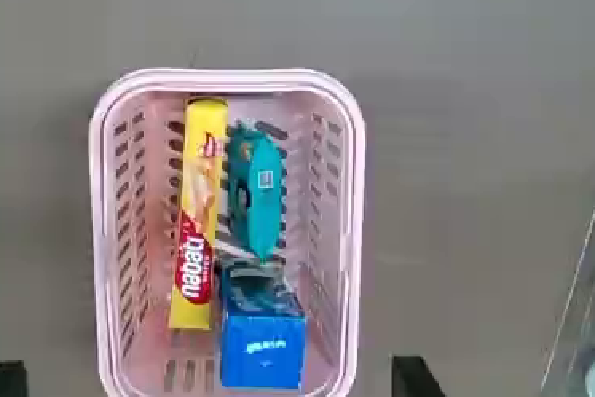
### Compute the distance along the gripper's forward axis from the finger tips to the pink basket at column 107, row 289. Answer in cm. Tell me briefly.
Approx. 29.8 cm.

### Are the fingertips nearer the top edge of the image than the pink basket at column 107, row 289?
No.

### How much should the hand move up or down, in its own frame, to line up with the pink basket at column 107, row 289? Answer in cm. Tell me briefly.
Move the gripper 8.8 cm down.

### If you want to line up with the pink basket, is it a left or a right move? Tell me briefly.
Hmm, left.

